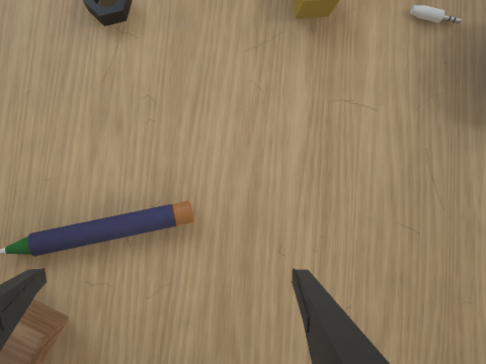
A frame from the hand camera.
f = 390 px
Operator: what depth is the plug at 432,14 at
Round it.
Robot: 27cm
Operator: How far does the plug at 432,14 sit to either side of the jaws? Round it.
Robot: right by 16cm
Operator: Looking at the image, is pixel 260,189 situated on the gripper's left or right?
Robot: right
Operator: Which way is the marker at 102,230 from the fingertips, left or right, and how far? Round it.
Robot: left by 5cm
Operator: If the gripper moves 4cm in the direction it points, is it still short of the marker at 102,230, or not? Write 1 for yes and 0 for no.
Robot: 1
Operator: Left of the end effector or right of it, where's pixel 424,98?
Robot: right
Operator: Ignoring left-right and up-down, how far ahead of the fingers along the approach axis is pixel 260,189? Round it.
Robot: 12cm
